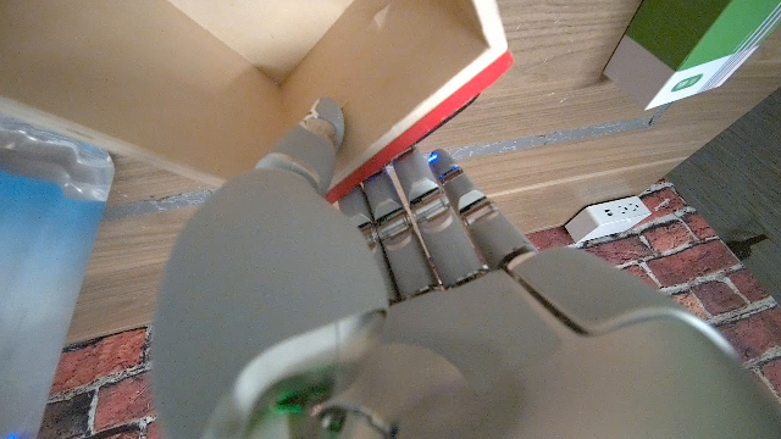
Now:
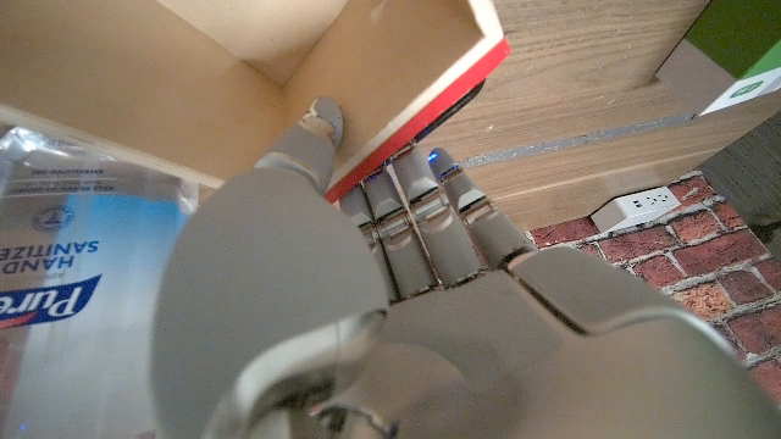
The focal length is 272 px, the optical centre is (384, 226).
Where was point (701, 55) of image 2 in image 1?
[641, 49]
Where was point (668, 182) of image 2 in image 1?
[638, 192]
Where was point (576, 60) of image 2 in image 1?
[518, 51]
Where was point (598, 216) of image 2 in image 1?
[572, 225]
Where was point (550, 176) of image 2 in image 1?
[514, 179]
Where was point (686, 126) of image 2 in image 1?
[645, 131]
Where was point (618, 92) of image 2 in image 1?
[568, 89]
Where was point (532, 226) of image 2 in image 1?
hidden
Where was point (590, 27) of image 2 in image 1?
[525, 15]
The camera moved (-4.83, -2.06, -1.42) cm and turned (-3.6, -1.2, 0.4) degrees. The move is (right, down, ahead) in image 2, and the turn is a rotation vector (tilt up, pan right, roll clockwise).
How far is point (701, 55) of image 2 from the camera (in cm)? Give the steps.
In image 1: (641, 49)
Lens distortion: small, but non-square pixels can throw off triangulation
Depth by eye: about 23.9 cm
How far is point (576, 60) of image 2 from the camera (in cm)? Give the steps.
In image 1: (518, 51)
Lens distortion: small, but non-square pixels can throw off triangulation
Depth by eye: about 23.7 cm
